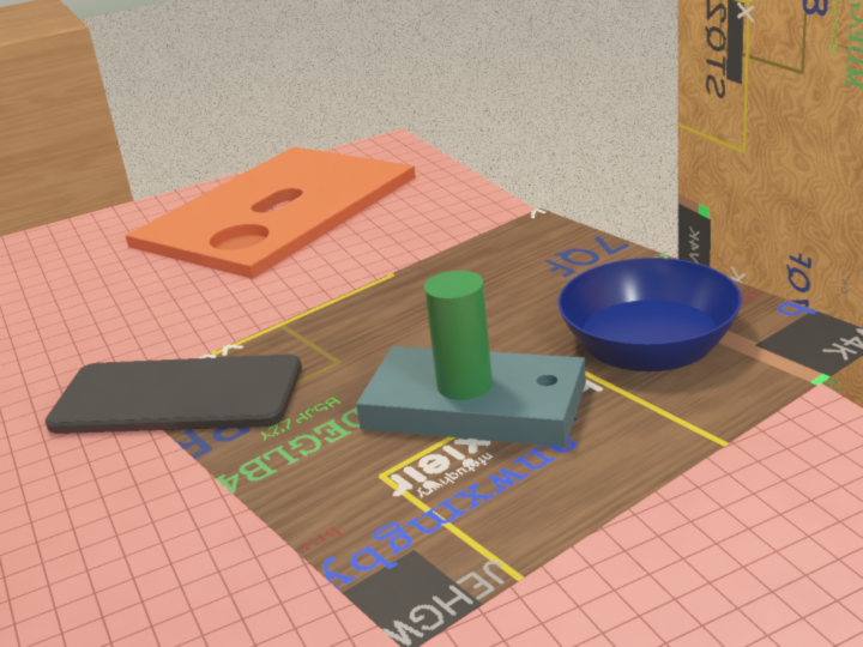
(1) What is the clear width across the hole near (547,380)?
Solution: 0.5 inches
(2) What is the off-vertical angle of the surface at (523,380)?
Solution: 90 degrees
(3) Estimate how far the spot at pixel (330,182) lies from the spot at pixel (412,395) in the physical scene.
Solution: 14.4 inches
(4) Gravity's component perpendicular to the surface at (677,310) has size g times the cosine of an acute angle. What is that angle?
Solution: 0 degrees
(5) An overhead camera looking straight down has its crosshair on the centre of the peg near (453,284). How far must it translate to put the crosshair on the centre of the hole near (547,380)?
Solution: 1.8 inches
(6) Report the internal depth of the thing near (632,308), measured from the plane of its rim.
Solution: 0.9 inches
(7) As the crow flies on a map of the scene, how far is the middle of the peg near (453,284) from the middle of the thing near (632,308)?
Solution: 5.2 inches
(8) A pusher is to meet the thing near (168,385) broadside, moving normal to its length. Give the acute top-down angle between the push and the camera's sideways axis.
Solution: 81 degrees
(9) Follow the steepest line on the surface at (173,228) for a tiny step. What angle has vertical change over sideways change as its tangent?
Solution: 0 degrees
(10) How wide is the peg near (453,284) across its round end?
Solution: 1.3 inches
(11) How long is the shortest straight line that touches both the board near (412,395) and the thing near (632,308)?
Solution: 0.5 inches
